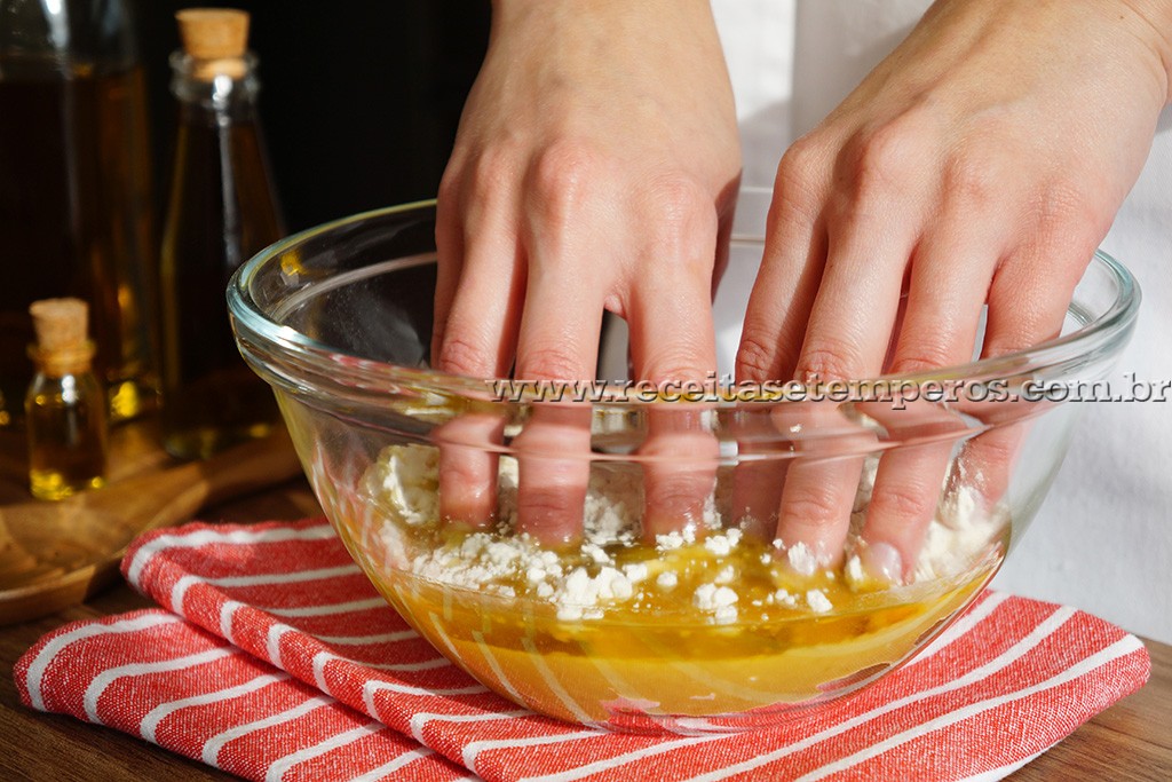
> How far does the camera sit from the clear glass bowl rim in m? Number only.
0.520
> Please compute the straight-line distance between the dark glass bottle at (212,246) and the glass mixing bowl at (657,491). Answer in m. Number only.
0.326
> Please give distance of the cork stopper at (61,334) from the clear glass bowl rim at (438,382). Answer in m. Number only.
0.280
> What is the depth value of the cork stopper at (61,334) in m? Number only.
0.751
> What distance separates point (1026,573) from the small glass jar at (64,404) in m? Number only.
0.362
